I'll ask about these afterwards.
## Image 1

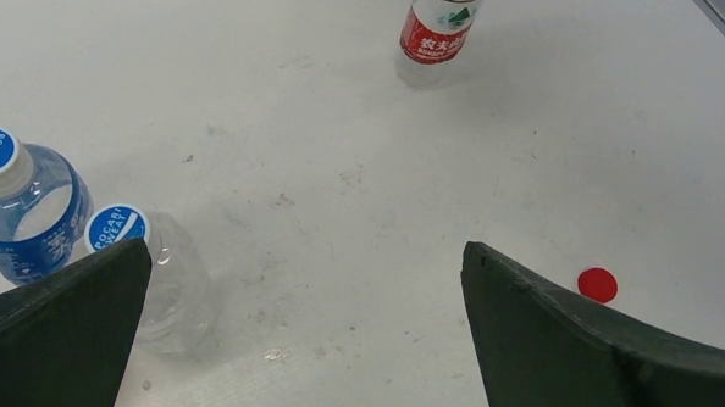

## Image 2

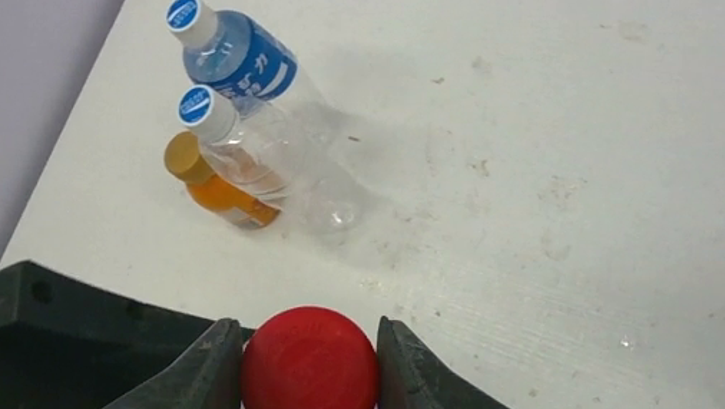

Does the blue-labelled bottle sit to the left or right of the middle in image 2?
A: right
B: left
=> B
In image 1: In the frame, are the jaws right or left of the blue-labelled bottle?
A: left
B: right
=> B
